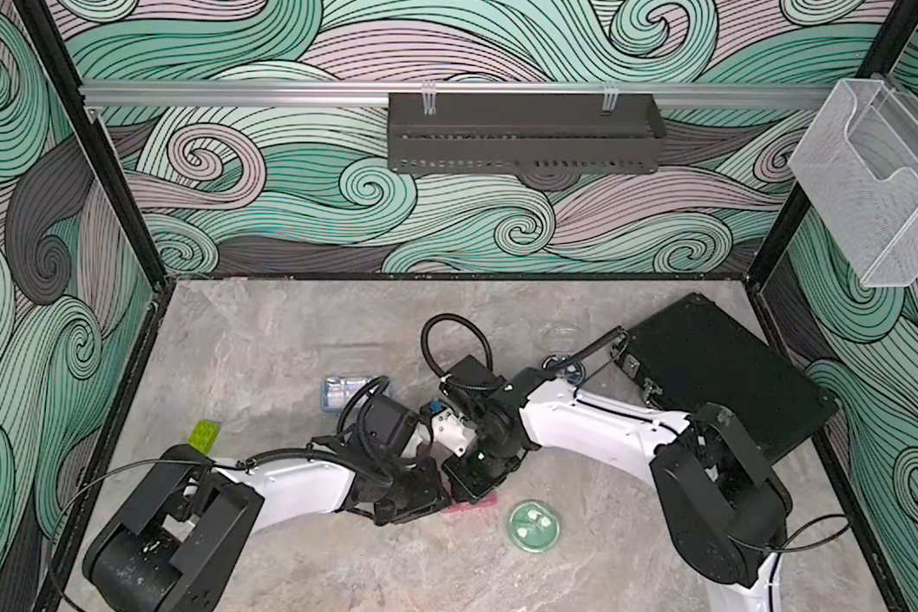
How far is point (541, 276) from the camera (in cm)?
125.7
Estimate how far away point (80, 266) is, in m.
1.021
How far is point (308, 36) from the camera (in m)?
0.926
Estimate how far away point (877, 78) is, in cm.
91.8
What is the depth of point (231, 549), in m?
0.483
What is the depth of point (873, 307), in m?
0.965
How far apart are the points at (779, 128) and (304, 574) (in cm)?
101.8
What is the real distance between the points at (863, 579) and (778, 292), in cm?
54.8
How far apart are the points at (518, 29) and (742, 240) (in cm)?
62.5
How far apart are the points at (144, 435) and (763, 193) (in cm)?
114.2
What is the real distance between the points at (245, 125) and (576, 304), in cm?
66.9
